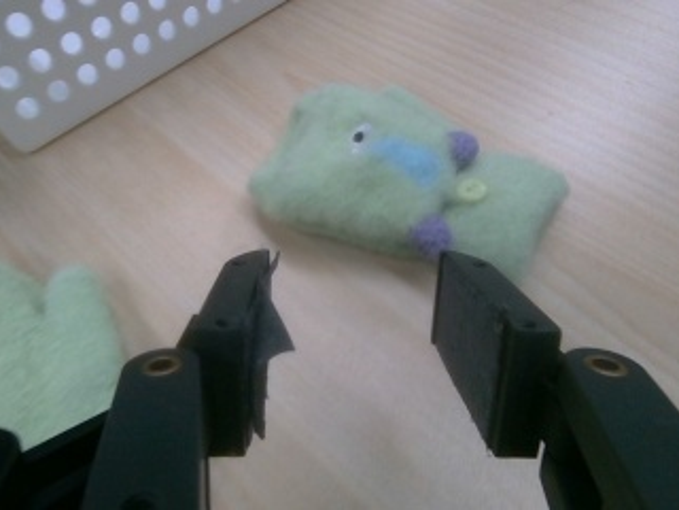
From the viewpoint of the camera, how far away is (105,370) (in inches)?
5.38

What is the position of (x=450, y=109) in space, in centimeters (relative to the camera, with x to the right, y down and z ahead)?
(5.2, -6.9, 22.1)

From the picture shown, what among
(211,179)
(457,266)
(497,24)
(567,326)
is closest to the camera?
(457,266)

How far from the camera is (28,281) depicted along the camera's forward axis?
15.6 cm

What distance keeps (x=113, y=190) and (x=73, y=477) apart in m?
0.162

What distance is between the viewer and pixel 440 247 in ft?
0.521

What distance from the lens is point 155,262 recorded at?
177 mm

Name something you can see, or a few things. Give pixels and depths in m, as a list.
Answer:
- white perforated basket [83,52]: 0.193 m

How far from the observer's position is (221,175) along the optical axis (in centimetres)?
20.0

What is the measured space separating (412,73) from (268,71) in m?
0.074

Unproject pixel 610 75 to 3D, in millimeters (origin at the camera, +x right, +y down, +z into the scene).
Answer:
(131, -87, 232)

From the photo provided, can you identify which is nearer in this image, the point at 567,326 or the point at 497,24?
the point at 567,326

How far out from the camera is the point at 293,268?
6.89 inches

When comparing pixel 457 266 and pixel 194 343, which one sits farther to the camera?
pixel 457 266

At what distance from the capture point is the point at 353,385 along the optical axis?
0.496 feet

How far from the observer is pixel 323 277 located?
173 mm

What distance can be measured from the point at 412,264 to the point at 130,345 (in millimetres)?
106

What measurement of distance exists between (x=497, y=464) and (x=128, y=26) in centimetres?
22.6
